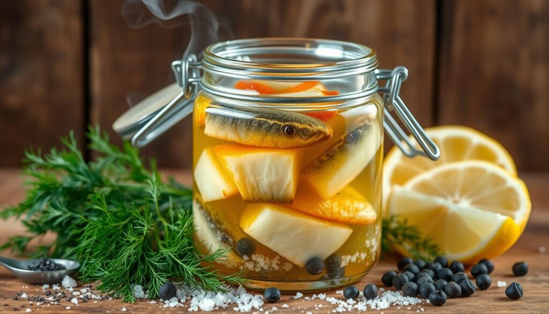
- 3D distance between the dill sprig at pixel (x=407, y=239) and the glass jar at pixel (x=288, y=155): 12.1 cm.
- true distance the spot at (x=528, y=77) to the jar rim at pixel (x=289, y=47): 25.3 cm.
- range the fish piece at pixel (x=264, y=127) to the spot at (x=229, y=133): 1.8 cm.
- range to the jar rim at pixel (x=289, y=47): 56.3 cm.
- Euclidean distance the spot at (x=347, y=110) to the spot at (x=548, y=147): 31.7 cm.
